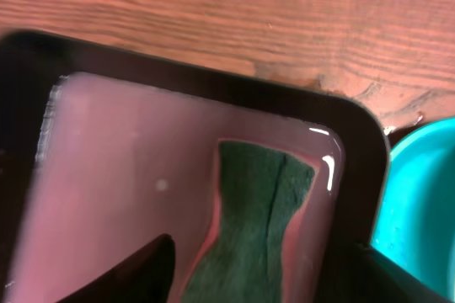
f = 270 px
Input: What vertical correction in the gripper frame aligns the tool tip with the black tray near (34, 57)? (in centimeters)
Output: 5.5cm up.
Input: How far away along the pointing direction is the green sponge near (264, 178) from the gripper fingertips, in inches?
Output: 2.3in.
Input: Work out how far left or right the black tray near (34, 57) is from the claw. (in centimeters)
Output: 11.4cm to the left.
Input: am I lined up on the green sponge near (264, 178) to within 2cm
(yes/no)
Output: Yes.
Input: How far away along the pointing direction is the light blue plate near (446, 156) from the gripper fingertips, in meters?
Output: 0.058m.
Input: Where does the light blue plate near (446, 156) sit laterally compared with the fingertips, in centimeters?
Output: 10.0cm to the right.
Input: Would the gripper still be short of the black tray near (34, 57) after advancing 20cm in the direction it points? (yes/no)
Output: No.
